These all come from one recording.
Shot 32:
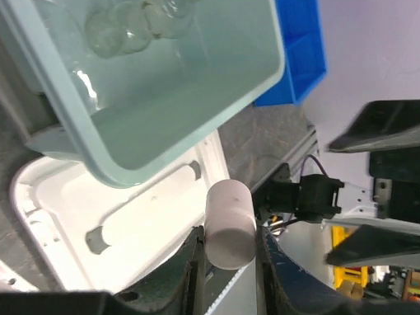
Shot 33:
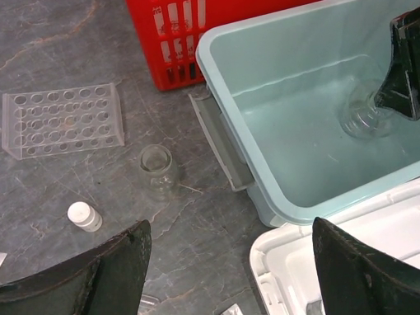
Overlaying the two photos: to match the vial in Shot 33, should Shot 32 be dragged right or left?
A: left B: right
A
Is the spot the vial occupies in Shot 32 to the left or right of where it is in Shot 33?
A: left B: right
B
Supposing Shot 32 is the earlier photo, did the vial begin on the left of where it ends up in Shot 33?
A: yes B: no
B
